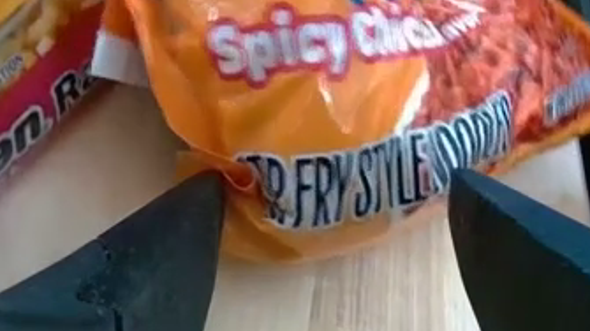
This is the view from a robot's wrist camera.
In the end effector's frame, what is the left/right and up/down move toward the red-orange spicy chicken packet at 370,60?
0.7 cm to the right, 2.4 cm up

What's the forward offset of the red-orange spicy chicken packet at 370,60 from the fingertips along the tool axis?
0.8 cm

